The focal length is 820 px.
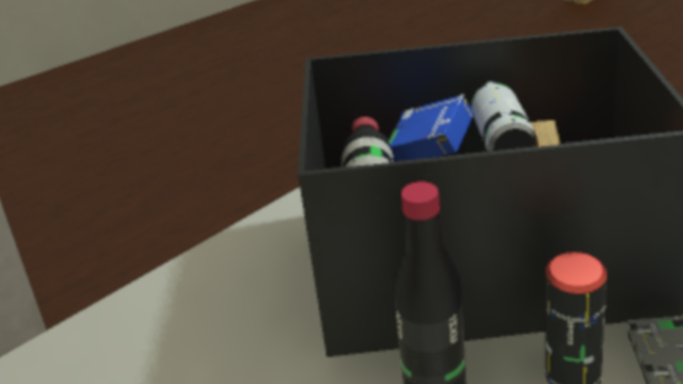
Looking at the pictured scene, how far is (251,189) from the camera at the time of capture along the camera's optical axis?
2.719 m

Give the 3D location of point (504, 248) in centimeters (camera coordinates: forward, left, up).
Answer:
(79.1, -15.9, -5.3)

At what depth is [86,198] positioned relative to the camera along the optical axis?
9.162 ft

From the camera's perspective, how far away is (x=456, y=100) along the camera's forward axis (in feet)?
2.988

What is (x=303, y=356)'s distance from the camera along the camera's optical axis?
34.20 inches

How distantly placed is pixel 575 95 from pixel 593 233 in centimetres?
26.0

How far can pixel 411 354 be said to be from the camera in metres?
0.743

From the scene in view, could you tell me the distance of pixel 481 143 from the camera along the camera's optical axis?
3.345 ft

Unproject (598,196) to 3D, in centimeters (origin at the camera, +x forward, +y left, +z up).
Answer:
(76.0, -24.5, -0.4)

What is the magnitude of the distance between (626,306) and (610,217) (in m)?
0.116

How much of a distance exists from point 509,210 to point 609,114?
31.4 cm

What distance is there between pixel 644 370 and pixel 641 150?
215 mm

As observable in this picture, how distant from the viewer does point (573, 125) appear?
3.303 feet

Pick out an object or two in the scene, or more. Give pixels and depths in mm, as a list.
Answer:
- bottle (429,312): 708 mm
- can (575,324): 722 mm
- box (431,130): 889 mm

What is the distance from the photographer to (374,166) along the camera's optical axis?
740 millimetres
